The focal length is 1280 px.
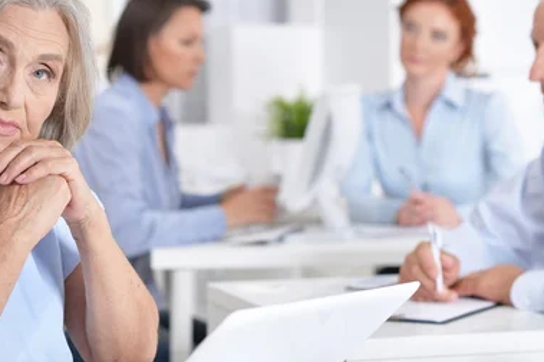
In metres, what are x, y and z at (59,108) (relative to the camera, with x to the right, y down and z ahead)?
(-0.31, -0.11, 1.88)

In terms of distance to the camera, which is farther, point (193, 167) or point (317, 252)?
point (193, 167)

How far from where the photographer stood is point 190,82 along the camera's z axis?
4279 millimetres

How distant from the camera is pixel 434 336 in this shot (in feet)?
6.92

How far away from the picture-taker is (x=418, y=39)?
444cm

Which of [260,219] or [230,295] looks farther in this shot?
[260,219]

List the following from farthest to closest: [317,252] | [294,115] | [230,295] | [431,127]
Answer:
[294,115], [431,127], [317,252], [230,295]

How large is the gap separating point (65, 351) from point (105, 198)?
1984 millimetres

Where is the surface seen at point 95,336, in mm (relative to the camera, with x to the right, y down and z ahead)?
(-243, 215, 1761)

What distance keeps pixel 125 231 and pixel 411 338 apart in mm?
1635

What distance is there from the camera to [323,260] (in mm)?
3322

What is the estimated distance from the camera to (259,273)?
4690 millimetres

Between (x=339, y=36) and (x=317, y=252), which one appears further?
(x=339, y=36)

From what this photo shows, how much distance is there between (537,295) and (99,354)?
3.18 feet

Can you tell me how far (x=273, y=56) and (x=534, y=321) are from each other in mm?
4327

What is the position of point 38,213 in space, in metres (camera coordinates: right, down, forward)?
(-0.30, 0.04, 1.62)

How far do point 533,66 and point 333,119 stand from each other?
142 cm

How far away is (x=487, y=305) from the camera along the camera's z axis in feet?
8.00

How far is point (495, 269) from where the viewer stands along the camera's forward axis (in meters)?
2.51

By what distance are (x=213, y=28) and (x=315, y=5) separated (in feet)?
2.03

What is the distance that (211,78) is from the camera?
6.74 m

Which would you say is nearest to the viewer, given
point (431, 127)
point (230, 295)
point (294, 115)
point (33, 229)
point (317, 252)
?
point (33, 229)

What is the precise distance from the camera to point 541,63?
2.69 meters
